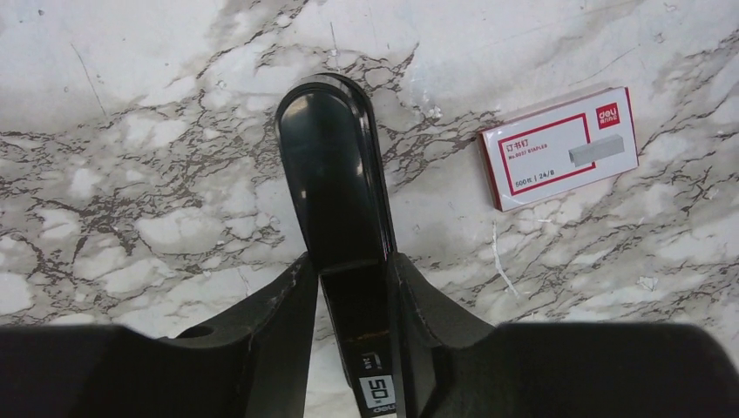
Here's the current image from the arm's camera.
Query: Who's farther from the camera here, the slim black stapler near (x=331, y=174) or the white label near (x=558, y=146)?
Result: white label
Query: Answer this for the image: the surface at (x=261, y=282) closer to the camera than the surface at (x=301, y=272)? True or false?
Result: false
Query: Between the white label near (x=558, y=146) and the surface at (x=447, y=109), what's the distance in centimetres? Number only.
Result: 5.4
Query: As seen in the photo, which lies farther from the camera: the surface at (x=667, y=294) or the surface at (x=100, y=64)?
Result: surface at (x=667, y=294)
Query: Taking 12 cm as the threshold, is the surface at (x=447, y=109) beyond it from the camera? True or false?
Result: true
Query: What depth does the camera see the surface at (x=450, y=122) at in centimetres? Number only.
Result: 17.9
Query: Please determine how far apart the slim black stapler near (x=331, y=174) and the surface at (x=667, y=294) are. Give it in centimetres. Number only.
Result: 20.0
